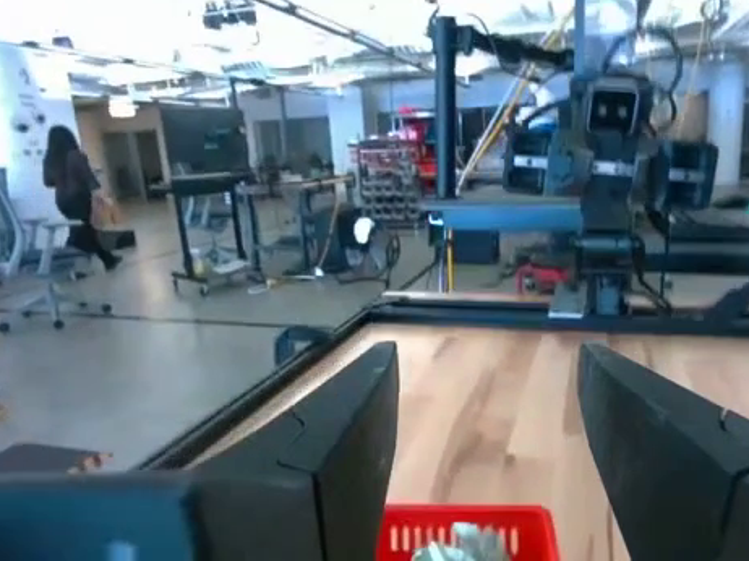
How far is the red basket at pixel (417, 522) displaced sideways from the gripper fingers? 2.4 cm left.
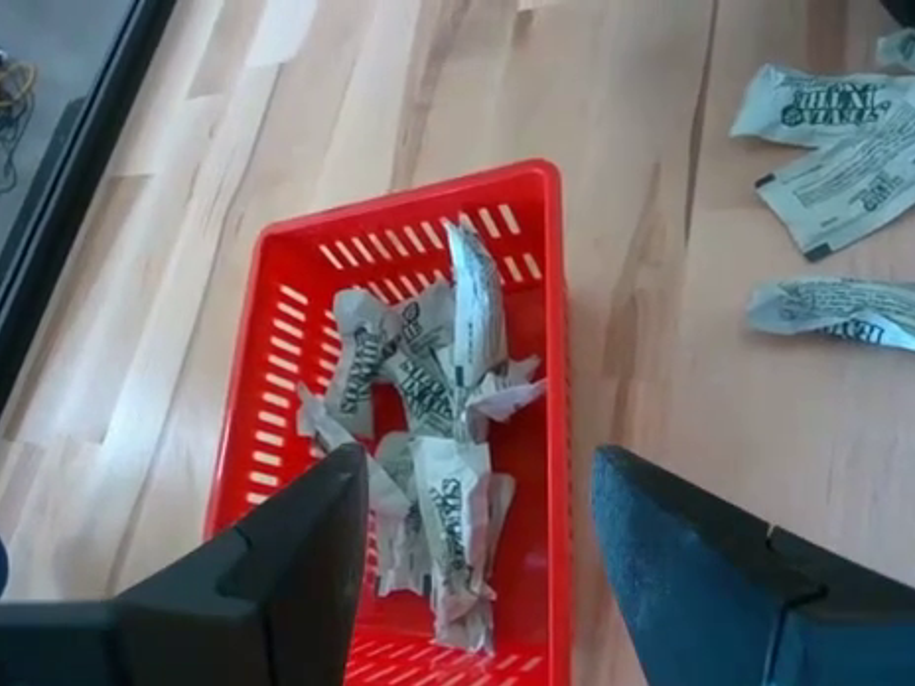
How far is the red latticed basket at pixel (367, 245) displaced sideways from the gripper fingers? 3.1 cm left.
